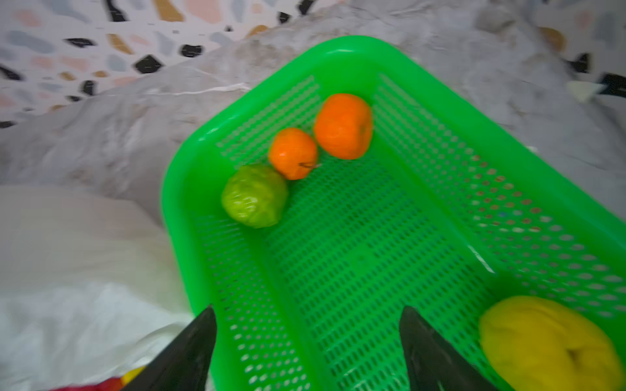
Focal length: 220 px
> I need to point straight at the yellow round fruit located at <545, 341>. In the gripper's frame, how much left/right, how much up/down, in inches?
right: 6.1 in; down: 2.2 in
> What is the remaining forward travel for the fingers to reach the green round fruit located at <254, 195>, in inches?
5.5 in
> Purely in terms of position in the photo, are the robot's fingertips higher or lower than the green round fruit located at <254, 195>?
lower
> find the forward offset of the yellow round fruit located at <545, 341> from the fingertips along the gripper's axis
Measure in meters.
0.023 m
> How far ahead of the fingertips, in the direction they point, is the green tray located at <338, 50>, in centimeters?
20.6 cm
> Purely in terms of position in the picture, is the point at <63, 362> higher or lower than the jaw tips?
lower
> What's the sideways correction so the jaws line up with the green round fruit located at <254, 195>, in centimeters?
left: 5.3 cm
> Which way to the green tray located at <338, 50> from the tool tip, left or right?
right
